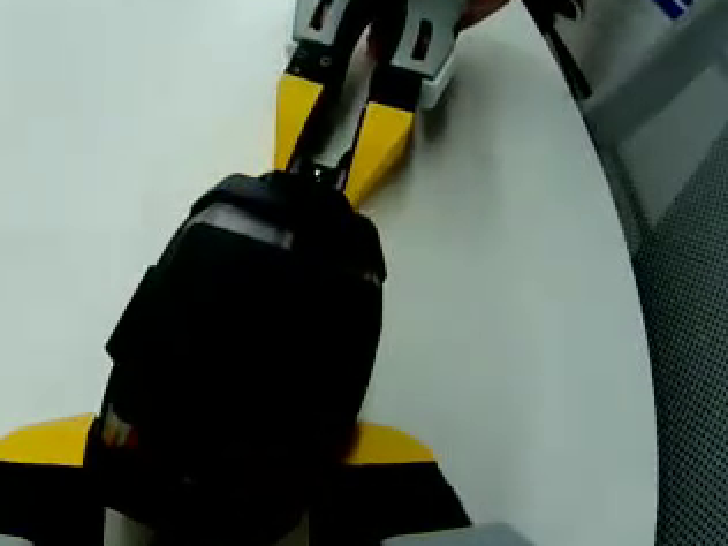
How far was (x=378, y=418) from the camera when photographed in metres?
0.164

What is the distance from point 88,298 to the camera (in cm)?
14.7

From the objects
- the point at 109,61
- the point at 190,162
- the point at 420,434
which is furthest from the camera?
the point at 109,61

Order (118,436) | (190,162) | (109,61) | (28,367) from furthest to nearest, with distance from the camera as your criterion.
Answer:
(109,61), (190,162), (28,367), (118,436)

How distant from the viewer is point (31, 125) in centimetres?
17.5

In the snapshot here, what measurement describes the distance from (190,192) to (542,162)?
216 mm

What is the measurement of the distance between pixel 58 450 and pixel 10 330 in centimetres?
7.3

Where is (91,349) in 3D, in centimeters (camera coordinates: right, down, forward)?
(-8.6, 2.7, 13.8)

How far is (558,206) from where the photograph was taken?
269mm

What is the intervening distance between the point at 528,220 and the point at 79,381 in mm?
222

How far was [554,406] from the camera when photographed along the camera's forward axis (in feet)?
0.626

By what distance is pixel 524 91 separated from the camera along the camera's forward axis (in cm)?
34.1

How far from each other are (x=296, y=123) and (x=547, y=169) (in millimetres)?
171

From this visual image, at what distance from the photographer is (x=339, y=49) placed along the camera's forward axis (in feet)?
0.714

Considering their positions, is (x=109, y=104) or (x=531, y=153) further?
(x=531, y=153)

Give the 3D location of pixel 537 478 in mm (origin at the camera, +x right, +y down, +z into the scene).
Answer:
(72, 80, 170)

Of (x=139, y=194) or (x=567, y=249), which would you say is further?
(x=567, y=249)

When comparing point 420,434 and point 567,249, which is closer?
point 420,434

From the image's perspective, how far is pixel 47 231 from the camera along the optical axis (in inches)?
6.00

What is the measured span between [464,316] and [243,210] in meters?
0.138

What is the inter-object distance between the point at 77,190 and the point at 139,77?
0.085 metres

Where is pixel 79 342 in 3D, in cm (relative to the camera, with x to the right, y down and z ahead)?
(-9.0, 2.5, 13.7)

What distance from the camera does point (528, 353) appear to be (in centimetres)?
20.1
